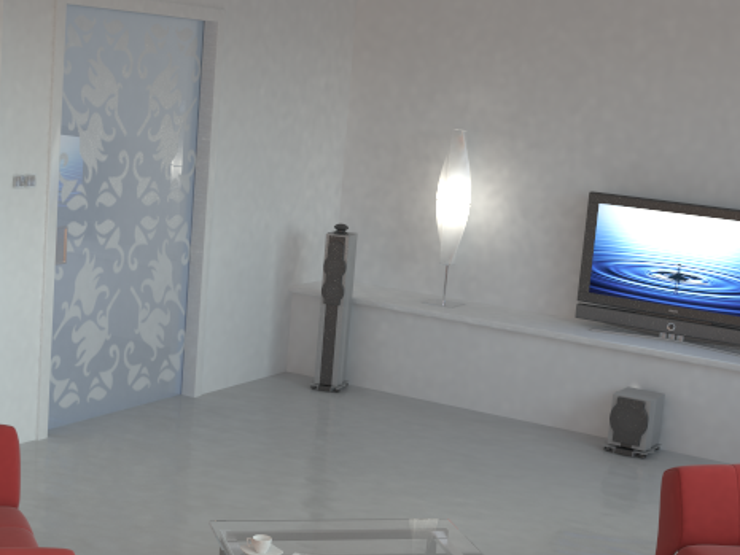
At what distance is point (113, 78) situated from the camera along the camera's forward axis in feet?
27.6

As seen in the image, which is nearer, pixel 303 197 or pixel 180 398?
pixel 180 398

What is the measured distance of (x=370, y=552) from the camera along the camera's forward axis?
19.1 feet

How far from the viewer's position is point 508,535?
23.4 ft

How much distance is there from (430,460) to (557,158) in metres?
2.64

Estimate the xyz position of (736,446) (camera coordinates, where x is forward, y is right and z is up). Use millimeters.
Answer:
(8875, 2314, -1067)

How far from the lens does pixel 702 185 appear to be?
944 centimetres

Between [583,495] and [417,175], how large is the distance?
10.9 feet

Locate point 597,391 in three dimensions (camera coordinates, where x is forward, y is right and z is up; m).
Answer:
(9.29, 1.50, -0.76)

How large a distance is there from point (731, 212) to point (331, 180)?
3050 mm

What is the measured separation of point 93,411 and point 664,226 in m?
3.89

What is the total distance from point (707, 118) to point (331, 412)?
3.16 metres

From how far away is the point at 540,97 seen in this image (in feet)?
32.7

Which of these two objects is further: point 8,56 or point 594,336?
point 594,336

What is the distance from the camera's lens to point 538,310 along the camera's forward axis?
10097 mm

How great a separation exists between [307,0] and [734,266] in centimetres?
347

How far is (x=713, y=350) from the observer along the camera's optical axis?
361 inches

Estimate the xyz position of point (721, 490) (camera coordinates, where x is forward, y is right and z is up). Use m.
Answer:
(6.08, 1.52, -0.92)

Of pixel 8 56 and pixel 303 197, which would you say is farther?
pixel 303 197

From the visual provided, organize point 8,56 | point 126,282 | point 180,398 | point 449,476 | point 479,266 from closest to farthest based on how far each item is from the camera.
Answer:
1. point 8,56
2. point 449,476
3. point 126,282
4. point 180,398
5. point 479,266

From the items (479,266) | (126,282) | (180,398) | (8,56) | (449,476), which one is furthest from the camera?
(479,266)

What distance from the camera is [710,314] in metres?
9.25

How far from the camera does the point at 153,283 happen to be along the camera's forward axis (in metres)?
9.04
